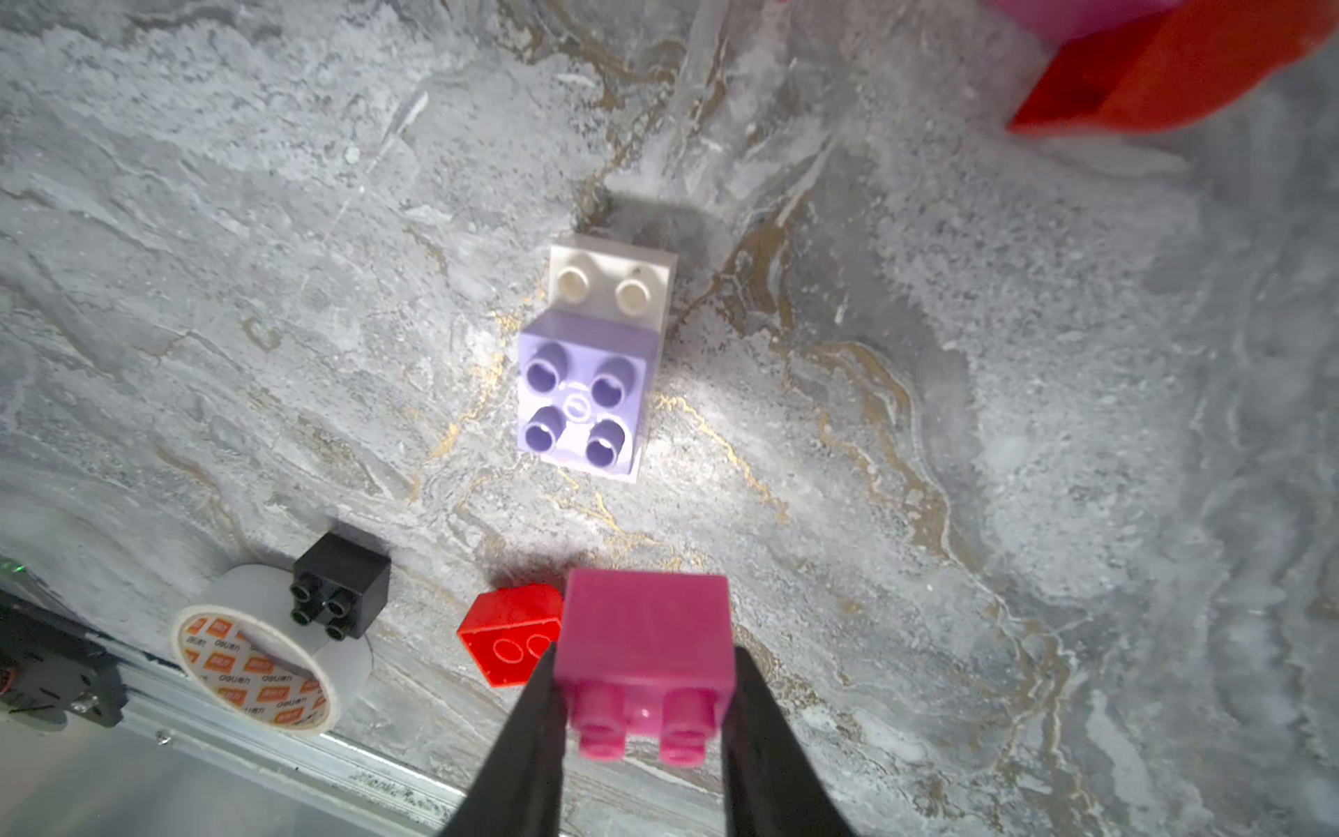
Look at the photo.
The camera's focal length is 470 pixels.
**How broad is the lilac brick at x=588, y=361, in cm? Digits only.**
3.0

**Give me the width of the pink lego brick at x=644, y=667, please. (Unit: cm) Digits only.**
3.1

